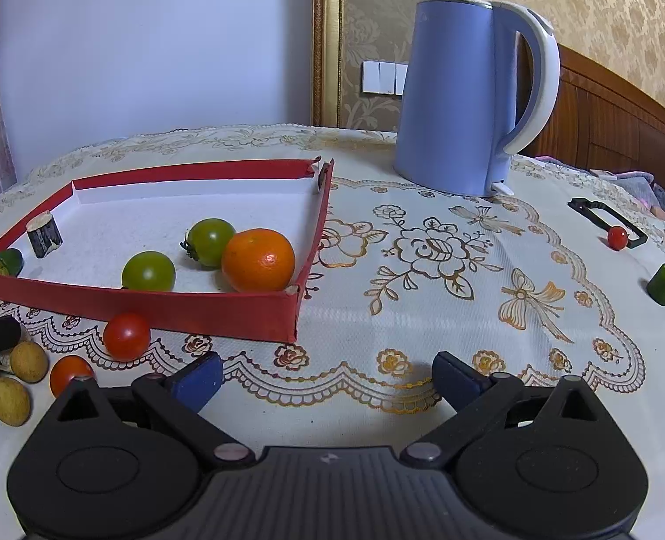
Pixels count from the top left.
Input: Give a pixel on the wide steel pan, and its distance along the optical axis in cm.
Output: I can't answer that: there isn't a wide steel pan in the photo.
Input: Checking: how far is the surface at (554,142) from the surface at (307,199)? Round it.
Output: 89 centimetres
